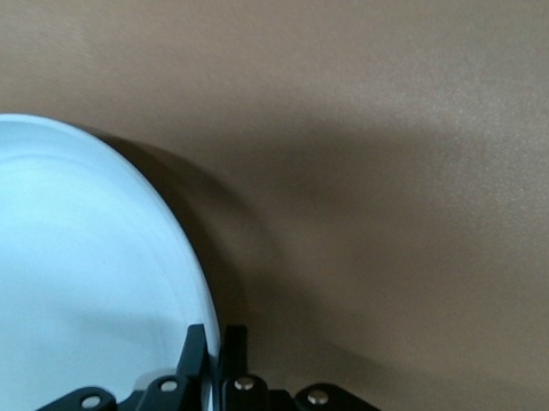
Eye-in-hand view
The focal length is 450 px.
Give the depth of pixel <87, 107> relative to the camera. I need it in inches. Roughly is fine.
about 7 inches
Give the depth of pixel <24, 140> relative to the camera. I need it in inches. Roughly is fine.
about 7 inches
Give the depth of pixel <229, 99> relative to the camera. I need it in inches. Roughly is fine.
about 7 inches
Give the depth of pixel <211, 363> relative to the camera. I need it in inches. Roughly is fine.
about 6 inches
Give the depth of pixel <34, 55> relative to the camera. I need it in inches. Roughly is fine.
about 7 inches
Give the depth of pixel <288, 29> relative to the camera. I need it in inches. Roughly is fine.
about 6 inches
